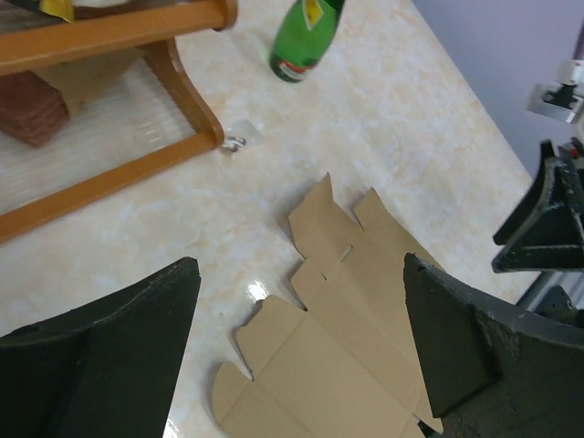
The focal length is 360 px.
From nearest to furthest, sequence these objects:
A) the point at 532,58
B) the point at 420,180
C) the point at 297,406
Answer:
the point at 297,406
the point at 420,180
the point at 532,58

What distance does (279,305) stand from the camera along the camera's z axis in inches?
15.33

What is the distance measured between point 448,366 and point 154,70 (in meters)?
0.43

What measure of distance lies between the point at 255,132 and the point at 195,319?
0.24 metres

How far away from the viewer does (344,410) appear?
38.0 cm

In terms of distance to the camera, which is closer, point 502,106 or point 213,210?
point 213,210

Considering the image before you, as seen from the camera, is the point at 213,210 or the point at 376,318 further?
the point at 376,318

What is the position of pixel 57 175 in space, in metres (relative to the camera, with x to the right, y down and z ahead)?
(-0.229, -0.042, 0.337)

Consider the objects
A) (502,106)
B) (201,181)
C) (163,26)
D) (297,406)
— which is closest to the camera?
(163,26)

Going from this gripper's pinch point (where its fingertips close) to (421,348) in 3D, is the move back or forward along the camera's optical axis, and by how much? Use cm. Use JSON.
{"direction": "back", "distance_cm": 2.3}

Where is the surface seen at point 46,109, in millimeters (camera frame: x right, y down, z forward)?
(-211, -93, 297)

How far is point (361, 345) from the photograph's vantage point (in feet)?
1.36

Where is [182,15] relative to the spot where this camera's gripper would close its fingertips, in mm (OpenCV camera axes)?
(-87, -172, 115)

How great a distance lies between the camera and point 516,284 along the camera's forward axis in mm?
570

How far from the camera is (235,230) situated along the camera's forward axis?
0.40m

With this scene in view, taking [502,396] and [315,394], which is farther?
[315,394]

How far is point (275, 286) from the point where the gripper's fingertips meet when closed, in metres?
0.25

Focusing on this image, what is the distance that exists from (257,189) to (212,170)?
2.26 inches

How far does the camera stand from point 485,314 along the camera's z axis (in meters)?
0.08

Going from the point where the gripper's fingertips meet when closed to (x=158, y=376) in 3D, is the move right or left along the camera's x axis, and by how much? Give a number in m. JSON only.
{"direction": "left", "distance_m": 0.043}

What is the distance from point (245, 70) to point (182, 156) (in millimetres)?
179

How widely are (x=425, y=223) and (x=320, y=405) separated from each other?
0.977 feet

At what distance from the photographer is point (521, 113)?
71.6 centimetres

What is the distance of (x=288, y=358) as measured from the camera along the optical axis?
374 millimetres

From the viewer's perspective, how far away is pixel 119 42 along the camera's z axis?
9.34 inches

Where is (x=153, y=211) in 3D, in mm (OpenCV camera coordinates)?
(-147, -9, 367)

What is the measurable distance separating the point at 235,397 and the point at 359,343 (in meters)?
0.15
